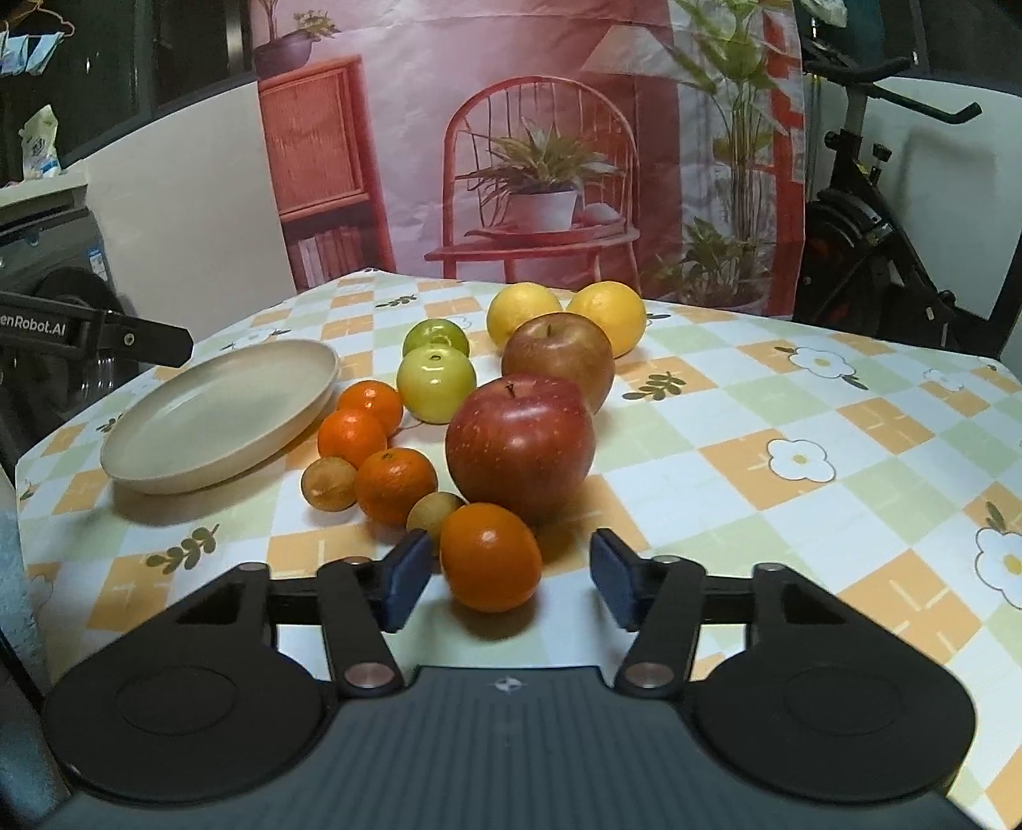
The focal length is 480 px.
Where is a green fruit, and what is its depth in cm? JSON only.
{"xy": [431, 332], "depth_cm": 31.2}
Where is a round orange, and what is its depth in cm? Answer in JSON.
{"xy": [491, 560], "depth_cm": 15.3}
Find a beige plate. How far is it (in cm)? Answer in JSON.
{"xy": [218, 419], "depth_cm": 31.9}
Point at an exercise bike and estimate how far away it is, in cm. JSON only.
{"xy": [863, 281], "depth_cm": 94.6}
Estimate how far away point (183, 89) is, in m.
0.914
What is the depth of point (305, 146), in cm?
74.2
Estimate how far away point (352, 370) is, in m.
0.373
